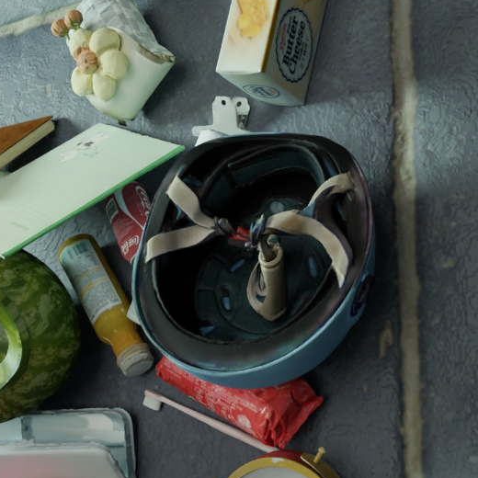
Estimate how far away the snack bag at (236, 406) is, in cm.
86.0
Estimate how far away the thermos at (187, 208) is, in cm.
94.1
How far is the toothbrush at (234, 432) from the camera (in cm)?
90.2
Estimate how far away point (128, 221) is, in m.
0.97
